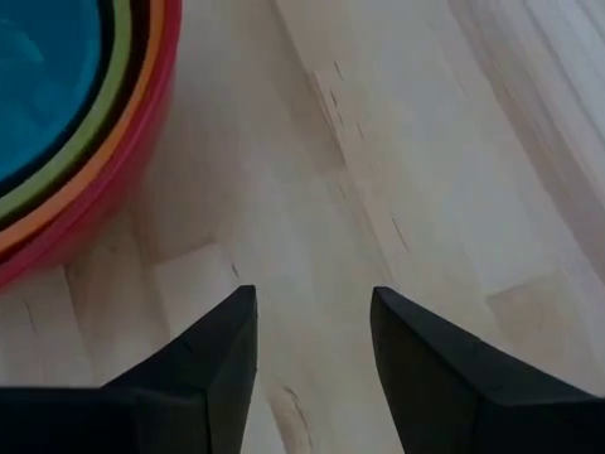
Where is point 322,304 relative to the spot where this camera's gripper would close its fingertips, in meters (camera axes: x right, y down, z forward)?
(0.009, 0.027, 0.133)

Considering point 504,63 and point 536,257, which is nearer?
point 536,257

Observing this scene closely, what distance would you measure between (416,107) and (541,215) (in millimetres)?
103

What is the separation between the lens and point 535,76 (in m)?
0.289

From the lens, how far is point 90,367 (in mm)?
227

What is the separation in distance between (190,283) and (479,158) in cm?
19.9

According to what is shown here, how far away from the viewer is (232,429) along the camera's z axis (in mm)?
73

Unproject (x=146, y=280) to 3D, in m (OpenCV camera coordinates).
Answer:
(-0.095, 0.033, 0.241)

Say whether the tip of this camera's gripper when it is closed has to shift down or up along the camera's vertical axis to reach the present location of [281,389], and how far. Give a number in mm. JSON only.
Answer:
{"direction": "down", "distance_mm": 73}

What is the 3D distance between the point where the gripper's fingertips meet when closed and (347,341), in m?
0.139

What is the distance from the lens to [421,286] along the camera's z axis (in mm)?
249

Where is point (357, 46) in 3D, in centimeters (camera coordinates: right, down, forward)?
(3.8, -12.7, 28.9)

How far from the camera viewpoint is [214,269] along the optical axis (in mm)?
245

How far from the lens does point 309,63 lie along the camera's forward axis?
0.284m

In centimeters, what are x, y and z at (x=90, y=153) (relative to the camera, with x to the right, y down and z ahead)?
(-8.8, -3.1, 16.3)

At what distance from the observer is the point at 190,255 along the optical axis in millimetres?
246

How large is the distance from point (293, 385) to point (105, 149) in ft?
0.524

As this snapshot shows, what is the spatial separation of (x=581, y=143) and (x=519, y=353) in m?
0.144

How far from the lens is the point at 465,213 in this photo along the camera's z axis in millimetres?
262

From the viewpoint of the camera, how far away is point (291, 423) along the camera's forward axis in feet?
0.741

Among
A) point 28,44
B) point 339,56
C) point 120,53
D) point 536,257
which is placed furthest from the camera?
point 339,56

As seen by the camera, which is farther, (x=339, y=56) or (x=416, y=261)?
(x=339, y=56)

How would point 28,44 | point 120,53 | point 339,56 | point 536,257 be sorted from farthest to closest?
point 339,56, point 536,257, point 28,44, point 120,53

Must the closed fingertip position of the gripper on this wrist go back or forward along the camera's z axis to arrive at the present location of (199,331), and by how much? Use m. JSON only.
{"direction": "back", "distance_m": 0.034}

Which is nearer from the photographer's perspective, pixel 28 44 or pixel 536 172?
pixel 28 44

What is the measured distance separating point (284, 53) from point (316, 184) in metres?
0.100

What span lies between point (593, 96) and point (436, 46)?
10.9 cm
